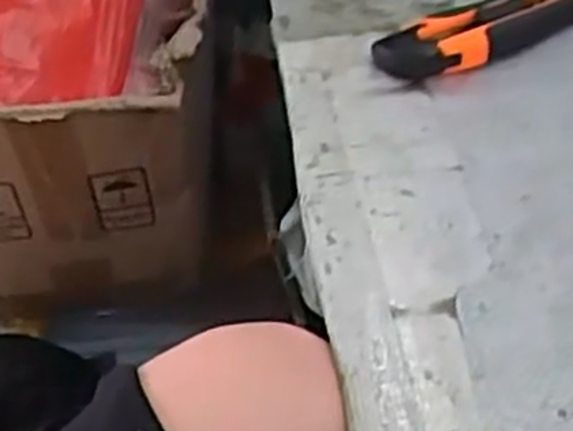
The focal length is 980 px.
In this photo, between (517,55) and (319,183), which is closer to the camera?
(319,183)

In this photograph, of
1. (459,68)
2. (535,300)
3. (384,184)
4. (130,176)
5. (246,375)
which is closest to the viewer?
(246,375)

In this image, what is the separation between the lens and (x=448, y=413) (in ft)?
1.081

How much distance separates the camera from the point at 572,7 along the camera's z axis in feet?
1.659

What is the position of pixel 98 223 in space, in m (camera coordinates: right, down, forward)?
(-0.139, 0.006, 0.723)

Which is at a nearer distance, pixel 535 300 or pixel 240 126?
pixel 535 300

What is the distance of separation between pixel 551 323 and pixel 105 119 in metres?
0.356

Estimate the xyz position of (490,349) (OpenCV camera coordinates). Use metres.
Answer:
(0.074, 0.049, 0.356)

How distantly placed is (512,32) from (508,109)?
0.167ft

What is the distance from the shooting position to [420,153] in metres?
0.433

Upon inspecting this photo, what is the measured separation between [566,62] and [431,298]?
0.577 feet

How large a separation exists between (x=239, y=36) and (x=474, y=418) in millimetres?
534

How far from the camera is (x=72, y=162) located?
666 millimetres

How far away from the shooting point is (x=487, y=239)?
0.401 m

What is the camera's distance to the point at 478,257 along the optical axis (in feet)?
1.285

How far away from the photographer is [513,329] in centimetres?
36.5

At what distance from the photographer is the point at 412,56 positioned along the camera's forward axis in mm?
477

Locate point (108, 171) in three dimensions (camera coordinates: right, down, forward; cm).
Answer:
(-12.3, -3.1, 67.9)

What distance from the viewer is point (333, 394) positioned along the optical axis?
0.337 meters

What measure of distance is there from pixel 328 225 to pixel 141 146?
288mm

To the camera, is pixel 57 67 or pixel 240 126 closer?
pixel 57 67

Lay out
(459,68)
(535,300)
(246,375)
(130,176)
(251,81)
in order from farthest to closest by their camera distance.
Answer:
(251,81) → (130,176) → (459,68) → (535,300) → (246,375)

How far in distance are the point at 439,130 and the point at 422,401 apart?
155mm
